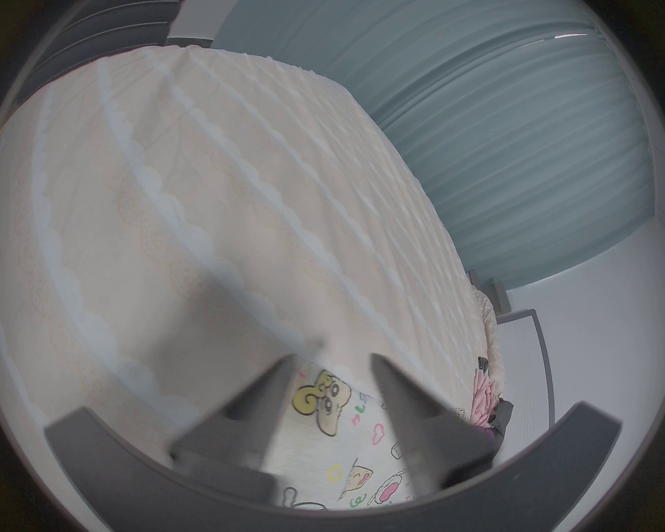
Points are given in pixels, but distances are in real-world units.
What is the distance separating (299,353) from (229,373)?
49mm

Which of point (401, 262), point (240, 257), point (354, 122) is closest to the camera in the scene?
point (240, 257)

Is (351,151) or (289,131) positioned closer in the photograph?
(289,131)

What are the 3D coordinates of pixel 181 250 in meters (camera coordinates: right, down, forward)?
(-0.089, -0.010, 0.087)

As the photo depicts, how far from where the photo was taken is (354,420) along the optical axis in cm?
11.8

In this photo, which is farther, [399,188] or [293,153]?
[399,188]

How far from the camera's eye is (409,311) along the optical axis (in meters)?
0.248

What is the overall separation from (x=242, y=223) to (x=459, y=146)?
4.111 feet

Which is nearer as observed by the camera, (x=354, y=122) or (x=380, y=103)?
(x=354, y=122)

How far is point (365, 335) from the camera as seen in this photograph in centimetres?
16.9

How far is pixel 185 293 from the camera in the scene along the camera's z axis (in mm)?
83

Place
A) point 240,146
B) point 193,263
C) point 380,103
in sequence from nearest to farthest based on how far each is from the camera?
point 193,263 → point 240,146 → point 380,103

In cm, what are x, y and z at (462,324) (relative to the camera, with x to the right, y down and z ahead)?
(43.9, 19.2, 50.4)

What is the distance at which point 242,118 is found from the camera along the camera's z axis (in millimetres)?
152

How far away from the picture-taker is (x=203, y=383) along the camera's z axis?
0.073 meters

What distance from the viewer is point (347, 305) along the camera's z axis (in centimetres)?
16.5

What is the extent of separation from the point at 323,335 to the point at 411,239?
30.7 centimetres

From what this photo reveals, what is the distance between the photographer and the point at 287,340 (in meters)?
0.115

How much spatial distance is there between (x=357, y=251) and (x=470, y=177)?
3.926 feet

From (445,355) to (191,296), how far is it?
425mm

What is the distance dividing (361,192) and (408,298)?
181 millimetres

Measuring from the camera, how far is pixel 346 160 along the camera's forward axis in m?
0.280

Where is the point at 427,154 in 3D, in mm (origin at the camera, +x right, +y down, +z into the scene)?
(581, -681, 902)
